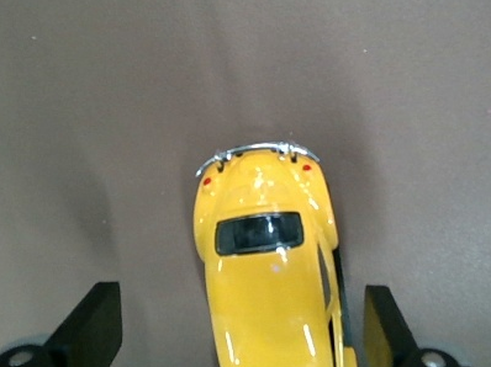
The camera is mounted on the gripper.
Is the yellow beetle car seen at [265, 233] less than 5.6 centimetres from the gripper's fingertips?
(a) No (b) Yes
Answer: (b)
